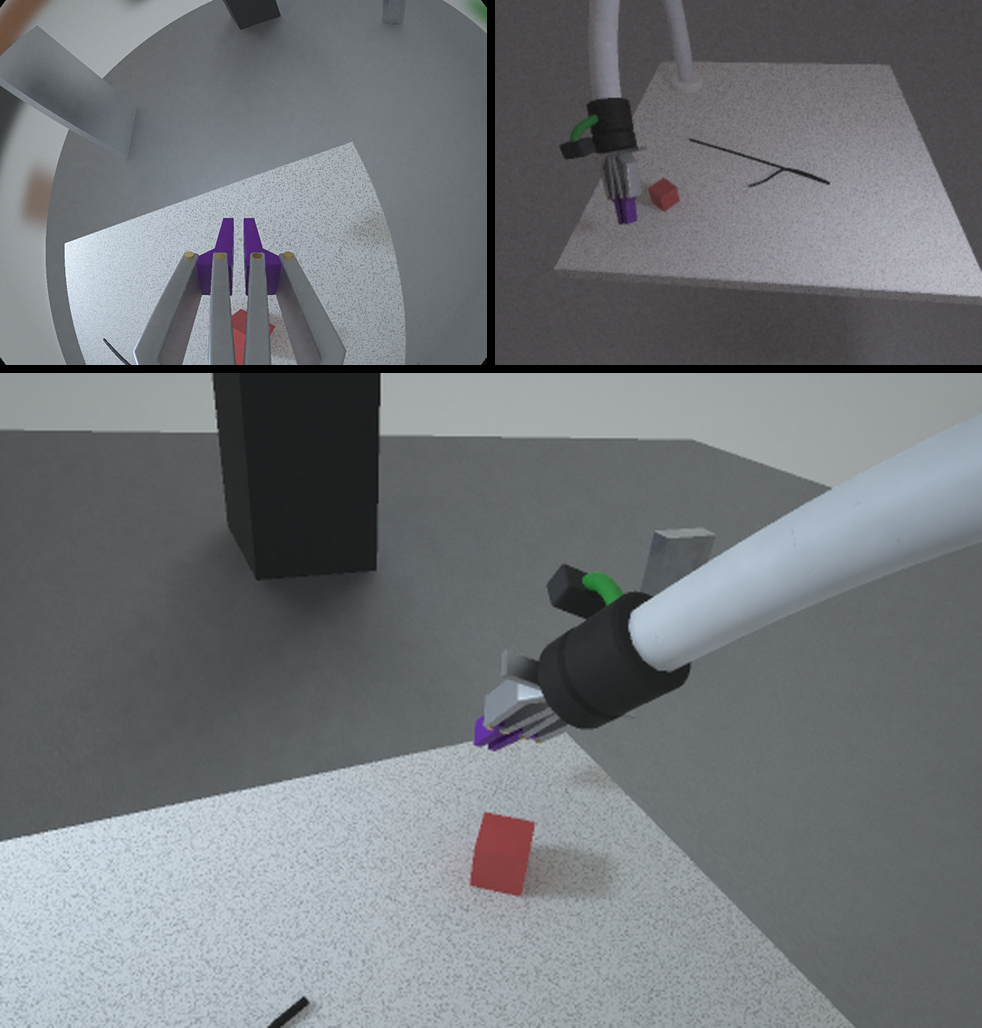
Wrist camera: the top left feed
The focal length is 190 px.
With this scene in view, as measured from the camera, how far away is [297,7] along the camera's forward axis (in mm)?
1365

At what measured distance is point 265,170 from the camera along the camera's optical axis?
90.2cm

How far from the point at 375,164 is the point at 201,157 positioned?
93.3 cm

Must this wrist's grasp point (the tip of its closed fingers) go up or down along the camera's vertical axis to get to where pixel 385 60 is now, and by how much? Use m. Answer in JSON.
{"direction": "up", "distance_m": 0.883}

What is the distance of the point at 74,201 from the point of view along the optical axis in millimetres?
1709

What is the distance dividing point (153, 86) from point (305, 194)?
210.6cm

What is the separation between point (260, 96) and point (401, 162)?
0.875 metres

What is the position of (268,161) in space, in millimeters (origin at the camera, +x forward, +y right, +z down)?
(910, 122, -103)

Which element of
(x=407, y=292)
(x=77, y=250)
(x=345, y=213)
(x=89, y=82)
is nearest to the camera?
(x=345, y=213)

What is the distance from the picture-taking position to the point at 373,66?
0.850 m

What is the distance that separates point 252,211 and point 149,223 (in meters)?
0.151

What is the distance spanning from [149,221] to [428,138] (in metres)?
1.207

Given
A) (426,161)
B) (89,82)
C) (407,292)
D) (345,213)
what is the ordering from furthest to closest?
(89,82) → (426,161) → (407,292) → (345,213)

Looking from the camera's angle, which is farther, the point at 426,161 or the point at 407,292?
the point at 426,161

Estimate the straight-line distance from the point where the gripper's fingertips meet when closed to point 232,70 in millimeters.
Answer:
1444

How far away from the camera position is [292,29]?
122.3 cm

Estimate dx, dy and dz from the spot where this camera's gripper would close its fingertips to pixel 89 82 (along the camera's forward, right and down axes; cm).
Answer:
(90.1, -130.4, -89.1)

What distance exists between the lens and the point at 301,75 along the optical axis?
101.4 cm

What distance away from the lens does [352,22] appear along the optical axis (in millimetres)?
1036

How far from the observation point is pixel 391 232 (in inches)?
23.57

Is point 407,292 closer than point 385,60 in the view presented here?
Yes

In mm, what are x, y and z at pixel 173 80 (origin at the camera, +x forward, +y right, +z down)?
(1535, -683, -985)

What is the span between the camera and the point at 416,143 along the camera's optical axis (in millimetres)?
643

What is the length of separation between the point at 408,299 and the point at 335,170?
0.860 meters

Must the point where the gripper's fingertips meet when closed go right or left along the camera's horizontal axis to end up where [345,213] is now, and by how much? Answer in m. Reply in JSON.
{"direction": "right", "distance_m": 0.099}

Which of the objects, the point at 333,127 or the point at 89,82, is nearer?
the point at 333,127

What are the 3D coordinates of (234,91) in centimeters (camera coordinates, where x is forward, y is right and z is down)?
(116.3, -6.5, -61.7)
